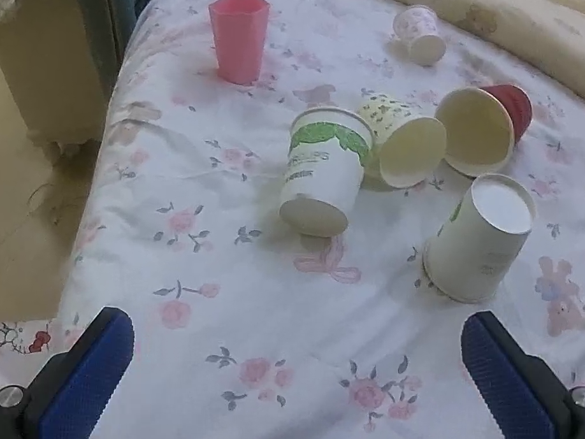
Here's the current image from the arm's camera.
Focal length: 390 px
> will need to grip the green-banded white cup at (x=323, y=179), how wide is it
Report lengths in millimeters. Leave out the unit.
57
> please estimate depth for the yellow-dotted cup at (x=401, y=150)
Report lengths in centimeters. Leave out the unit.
32.2
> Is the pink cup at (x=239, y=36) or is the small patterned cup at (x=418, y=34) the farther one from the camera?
small patterned cup
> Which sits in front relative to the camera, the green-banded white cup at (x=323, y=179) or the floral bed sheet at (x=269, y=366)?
floral bed sheet
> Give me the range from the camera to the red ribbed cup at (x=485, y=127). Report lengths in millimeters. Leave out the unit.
333
